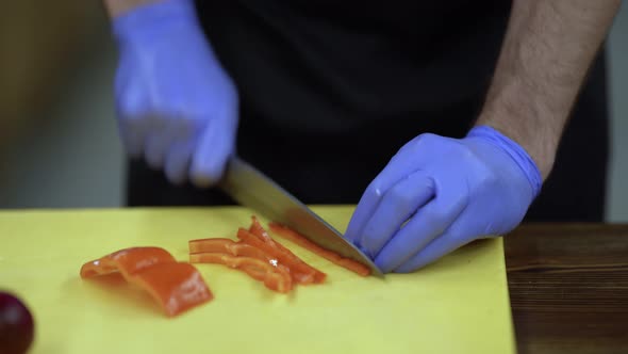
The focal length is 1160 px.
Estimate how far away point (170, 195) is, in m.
1.126
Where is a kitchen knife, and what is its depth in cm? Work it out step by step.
Location: (286, 210)
Edges: (227, 170), (382, 274)
Size in the image = sqrt((382 - 227)^2 + (274 - 170)^2) = 187 px
Physical size ≈ 15.3 cm
Distance = focal length * physical size / size in the image = 1160 * 15.3 / 187 = 94.9 cm
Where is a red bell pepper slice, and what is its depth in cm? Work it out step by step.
Location: (154, 276)
Edges: (86, 262), (213, 296)
Size in the image = sqrt((213 - 86)^2 + (296 - 262)^2) = 131 px
Physical size ≈ 9.8 cm
Distance = focal length * physical size / size in the image = 1160 * 9.8 / 131 = 86.8 cm
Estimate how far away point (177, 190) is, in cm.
111.9
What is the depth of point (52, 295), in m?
0.877
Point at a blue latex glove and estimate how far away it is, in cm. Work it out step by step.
Location: (443, 198)
Edges: (349, 239), (530, 158)
Size in the image = sqrt((530 - 349)^2 + (239 - 158)^2) = 198 px
Physical size ≈ 15.2 cm
Distance = focal length * physical size / size in the image = 1160 * 15.2 / 198 = 89.1 cm
